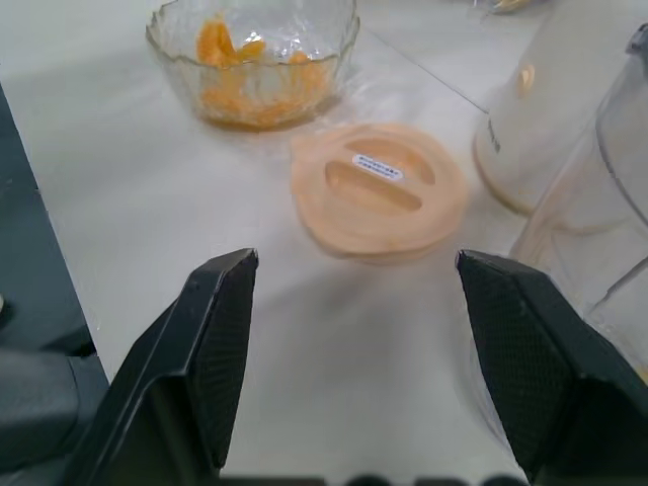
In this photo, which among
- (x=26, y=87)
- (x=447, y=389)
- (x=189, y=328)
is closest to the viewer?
(x=189, y=328)

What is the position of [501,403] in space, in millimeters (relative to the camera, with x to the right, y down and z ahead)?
(35, 31, 77)

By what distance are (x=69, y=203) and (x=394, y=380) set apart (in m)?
0.252

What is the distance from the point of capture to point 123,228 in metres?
0.273

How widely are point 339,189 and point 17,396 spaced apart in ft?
1.004

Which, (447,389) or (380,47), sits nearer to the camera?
(447,389)

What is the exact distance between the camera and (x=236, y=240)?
0.892 feet

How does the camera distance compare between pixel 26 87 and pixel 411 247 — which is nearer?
pixel 411 247

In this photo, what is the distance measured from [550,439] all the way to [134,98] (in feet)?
1.270

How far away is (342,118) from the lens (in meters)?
0.356

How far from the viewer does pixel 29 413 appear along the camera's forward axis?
12.67 inches

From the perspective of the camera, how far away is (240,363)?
0.083 m

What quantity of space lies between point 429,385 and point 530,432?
16.1 cm

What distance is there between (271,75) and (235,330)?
0.826ft

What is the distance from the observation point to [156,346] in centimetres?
6.2

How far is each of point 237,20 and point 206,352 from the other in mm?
402

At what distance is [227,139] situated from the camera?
329 millimetres

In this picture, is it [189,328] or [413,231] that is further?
[413,231]

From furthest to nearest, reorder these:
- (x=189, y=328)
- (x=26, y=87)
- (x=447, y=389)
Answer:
1. (x=26, y=87)
2. (x=447, y=389)
3. (x=189, y=328)

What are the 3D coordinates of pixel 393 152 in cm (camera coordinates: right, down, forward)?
(5.5, -6.8, 29.9)

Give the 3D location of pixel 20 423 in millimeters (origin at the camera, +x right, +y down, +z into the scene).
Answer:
(-239, 144, 316)

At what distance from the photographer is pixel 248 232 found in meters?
0.277

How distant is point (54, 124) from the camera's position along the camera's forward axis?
1.077 feet
